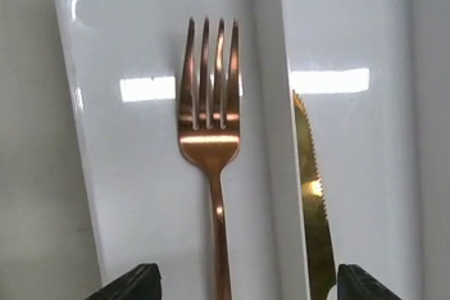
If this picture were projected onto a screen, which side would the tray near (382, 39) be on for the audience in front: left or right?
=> right
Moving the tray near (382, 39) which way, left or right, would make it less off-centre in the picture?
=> left
